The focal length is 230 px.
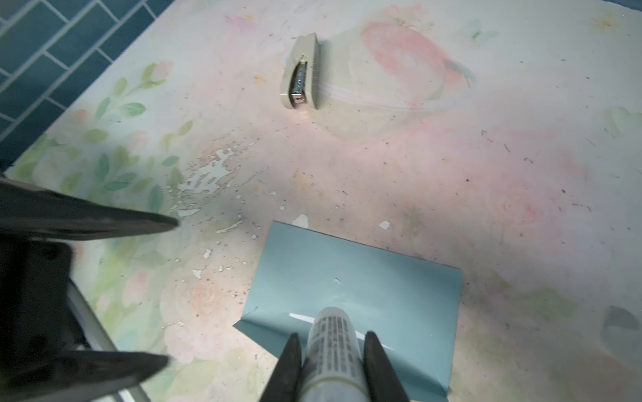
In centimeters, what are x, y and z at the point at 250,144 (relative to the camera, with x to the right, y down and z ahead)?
(-9.9, -7.4, 34.0)

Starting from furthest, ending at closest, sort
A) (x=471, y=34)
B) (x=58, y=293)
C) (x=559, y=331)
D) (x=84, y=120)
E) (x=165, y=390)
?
1. (x=84, y=120)
2. (x=471, y=34)
3. (x=165, y=390)
4. (x=559, y=331)
5. (x=58, y=293)

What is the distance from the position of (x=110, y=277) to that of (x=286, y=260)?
0.244m

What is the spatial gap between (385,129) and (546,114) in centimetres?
18.6

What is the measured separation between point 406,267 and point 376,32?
327 millimetres

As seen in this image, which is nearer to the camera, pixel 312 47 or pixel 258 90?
pixel 312 47

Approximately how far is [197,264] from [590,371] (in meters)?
0.414

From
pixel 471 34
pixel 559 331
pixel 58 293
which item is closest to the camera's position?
pixel 58 293

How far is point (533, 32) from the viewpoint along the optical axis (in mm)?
310

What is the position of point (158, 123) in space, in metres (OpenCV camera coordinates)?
(-0.259, -0.115, 0.389)

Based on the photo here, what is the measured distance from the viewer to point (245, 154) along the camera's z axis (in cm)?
33.7

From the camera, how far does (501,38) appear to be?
31.6 cm

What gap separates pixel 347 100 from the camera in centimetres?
33.2

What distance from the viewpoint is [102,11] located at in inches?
18.41

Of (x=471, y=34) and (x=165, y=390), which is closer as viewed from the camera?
(x=165, y=390)

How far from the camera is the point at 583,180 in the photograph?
24.1 centimetres

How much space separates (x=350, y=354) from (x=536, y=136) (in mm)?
331

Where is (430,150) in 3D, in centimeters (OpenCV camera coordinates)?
(13.6, -5.8, 28.5)

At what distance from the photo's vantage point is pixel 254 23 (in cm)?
42.1

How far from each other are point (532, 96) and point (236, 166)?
1.275 feet

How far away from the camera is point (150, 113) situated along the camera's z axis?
40.1 centimetres

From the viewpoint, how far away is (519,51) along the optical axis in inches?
11.99

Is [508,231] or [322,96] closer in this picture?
[508,231]
